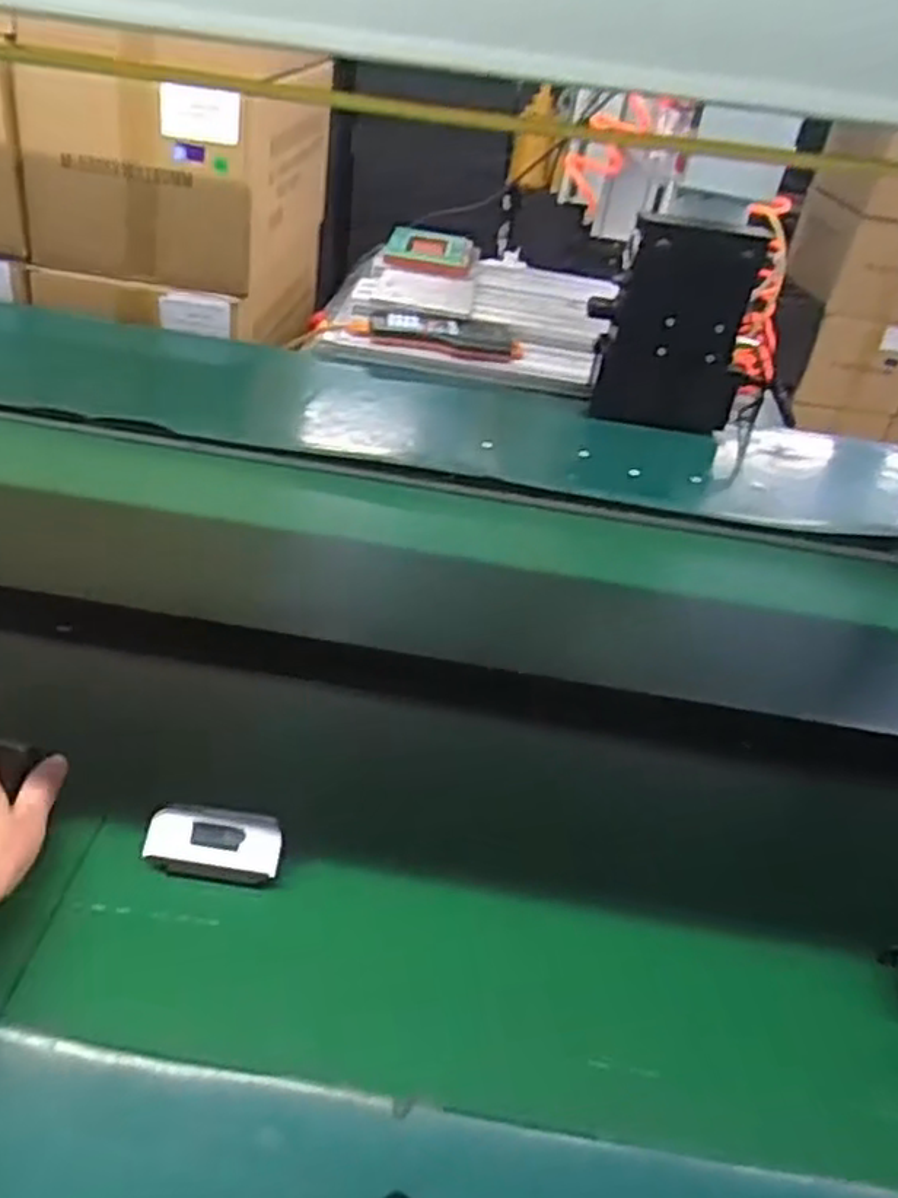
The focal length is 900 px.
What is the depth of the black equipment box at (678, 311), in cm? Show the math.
Edges: (704, 221), (656, 428)
True span ≈ 27.4 cm
Span in the image = √((704 - 656)² + (428 - 221)²) = 212 px
Depth = focal length × true span / span in the image = 900 × 27.4 / 212 = 116.3 cm
